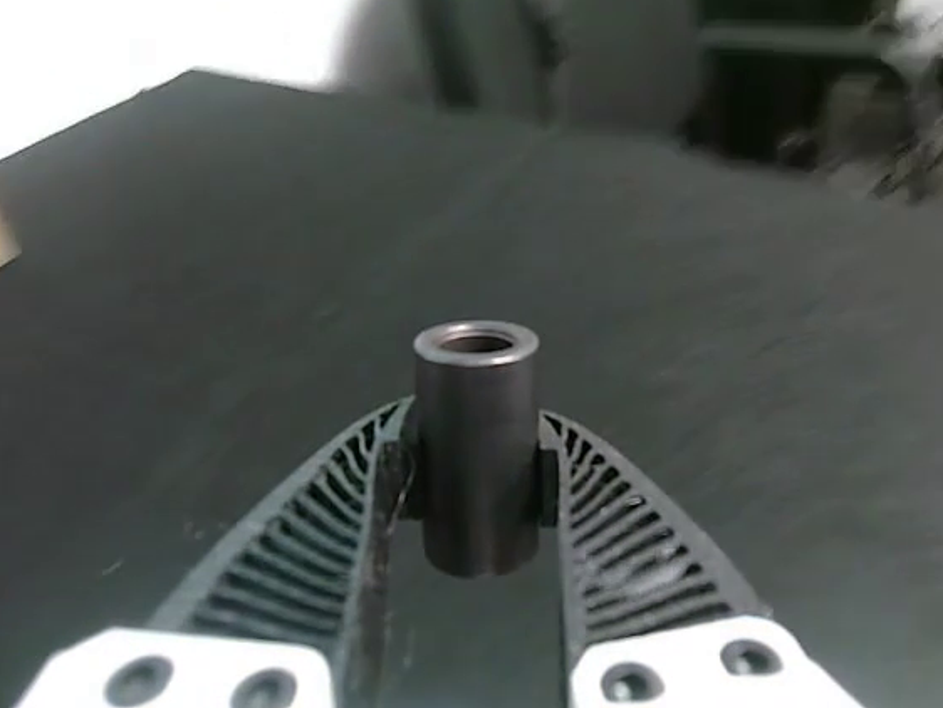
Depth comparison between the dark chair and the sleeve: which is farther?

The dark chair

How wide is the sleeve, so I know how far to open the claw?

2.0 cm

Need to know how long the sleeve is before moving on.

4.1 cm

